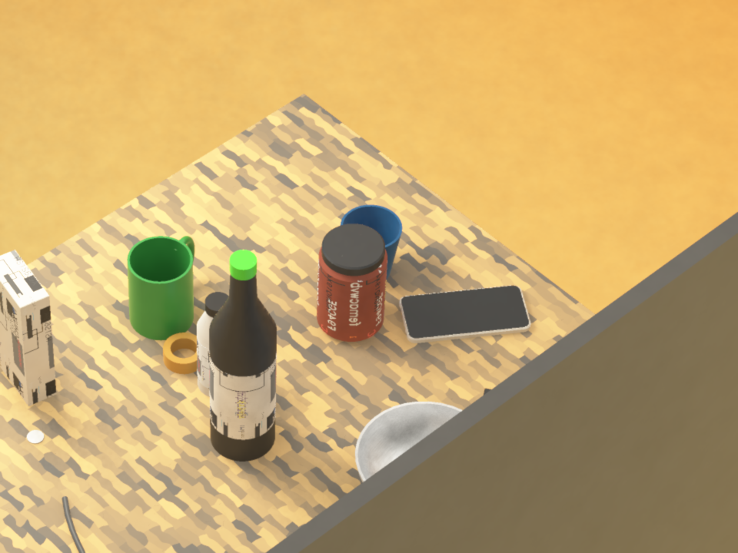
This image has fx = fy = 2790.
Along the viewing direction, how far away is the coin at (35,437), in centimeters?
Its depth is about 325 centimetres.
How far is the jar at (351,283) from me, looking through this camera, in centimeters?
The jar at (351,283) sits about 329 centimetres away.
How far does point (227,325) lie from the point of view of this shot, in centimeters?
The depth is 309 centimetres.
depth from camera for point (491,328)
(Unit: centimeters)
Roughly 338 centimetres from the viewpoint.
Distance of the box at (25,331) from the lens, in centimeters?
Approximately 319 centimetres.
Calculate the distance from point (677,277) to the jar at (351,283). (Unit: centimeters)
It comes to 60 centimetres.
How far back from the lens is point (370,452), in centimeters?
Its depth is about 322 centimetres.
